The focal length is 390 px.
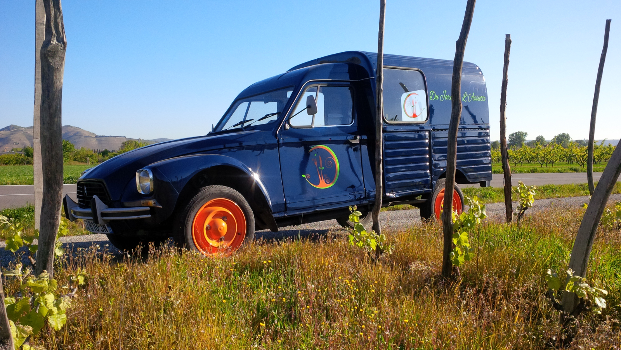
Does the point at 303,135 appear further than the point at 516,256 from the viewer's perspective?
Yes

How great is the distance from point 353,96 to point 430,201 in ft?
7.23

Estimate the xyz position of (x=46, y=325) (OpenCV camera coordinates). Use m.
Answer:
(-1.67, 0.95, 2.49)

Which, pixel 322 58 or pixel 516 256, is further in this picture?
pixel 322 58

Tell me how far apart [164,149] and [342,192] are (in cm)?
232

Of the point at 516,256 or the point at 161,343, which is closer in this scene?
the point at 161,343

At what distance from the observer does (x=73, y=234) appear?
255 inches

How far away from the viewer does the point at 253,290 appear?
10.5ft

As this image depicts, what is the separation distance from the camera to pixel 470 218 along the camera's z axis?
131 inches

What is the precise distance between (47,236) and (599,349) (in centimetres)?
358

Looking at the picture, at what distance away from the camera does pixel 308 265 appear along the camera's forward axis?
361 centimetres

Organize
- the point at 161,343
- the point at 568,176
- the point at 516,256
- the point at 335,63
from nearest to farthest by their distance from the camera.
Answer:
the point at 161,343, the point at 516,256, the point at 335,63, the point at 568,176

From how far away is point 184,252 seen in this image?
384 centimetres

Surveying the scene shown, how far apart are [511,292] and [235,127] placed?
4.03 meters

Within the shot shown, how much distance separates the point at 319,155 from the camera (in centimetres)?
511

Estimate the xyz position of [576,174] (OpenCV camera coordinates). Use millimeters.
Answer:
(19599, -72, 29062)

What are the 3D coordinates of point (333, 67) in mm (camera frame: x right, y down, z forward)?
(318, -1499, 5523)

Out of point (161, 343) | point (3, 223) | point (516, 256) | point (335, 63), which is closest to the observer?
point (161, 343)

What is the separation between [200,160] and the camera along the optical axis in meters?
4.23

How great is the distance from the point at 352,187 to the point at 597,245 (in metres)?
2.76

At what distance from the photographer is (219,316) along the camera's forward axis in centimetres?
260

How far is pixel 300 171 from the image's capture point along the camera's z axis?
494cm

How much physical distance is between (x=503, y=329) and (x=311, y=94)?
356cm
